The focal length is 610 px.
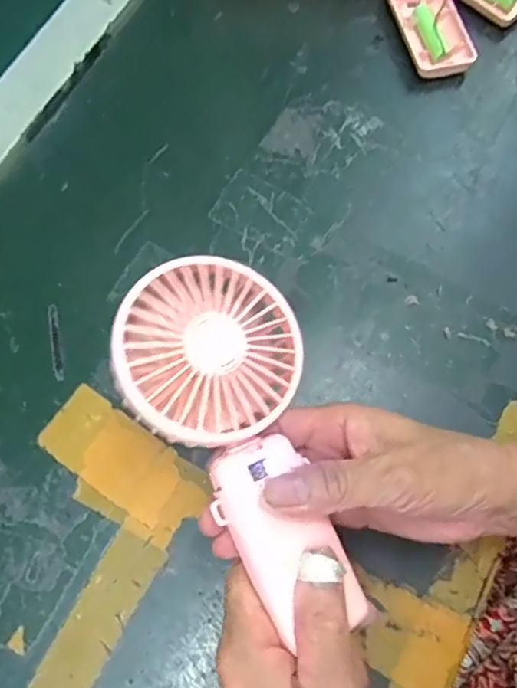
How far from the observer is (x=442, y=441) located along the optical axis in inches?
10.81

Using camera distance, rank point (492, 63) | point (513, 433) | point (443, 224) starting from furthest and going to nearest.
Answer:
point (492, 63)
point (443, 224)
point (513, 433)

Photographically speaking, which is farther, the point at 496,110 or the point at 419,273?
the point at 496,110

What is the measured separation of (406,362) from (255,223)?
138 millimetres

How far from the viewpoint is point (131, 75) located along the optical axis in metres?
0.457

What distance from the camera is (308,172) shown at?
0.430m

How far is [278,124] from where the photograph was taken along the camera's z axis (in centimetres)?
44.3

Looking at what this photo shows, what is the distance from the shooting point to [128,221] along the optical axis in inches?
16.28

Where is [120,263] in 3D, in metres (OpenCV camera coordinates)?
(-0.091, -0.053, 0.401)

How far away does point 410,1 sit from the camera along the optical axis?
476mm

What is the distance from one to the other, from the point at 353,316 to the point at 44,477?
21.2 cm

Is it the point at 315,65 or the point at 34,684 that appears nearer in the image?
the point at 34,684

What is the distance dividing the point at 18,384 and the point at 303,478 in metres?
0.202

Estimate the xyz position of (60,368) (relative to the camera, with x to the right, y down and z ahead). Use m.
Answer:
(-0.123, 0.015, 0.376)

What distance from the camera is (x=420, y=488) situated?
257mm

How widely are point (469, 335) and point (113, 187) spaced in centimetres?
26.0

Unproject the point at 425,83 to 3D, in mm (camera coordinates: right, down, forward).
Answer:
(125, -195, 457)

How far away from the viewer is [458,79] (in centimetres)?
45.7

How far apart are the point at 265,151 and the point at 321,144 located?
4.1 centimetres

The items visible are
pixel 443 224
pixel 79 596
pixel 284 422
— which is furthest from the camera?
pixel 443 224

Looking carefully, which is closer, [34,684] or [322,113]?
[34,684]

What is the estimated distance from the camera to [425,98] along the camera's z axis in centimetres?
45.6

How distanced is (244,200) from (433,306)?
0.482 feet
